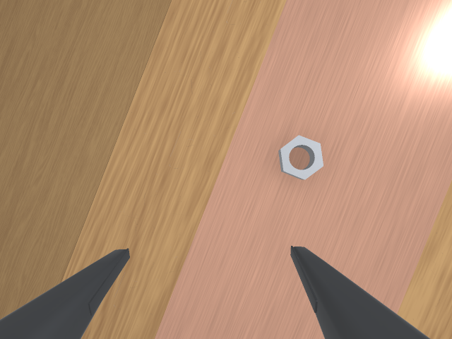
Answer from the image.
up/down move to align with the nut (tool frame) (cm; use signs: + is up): 2.0
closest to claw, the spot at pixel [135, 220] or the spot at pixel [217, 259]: spot at pixel [217, 259]
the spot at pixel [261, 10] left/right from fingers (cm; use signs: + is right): 4.5
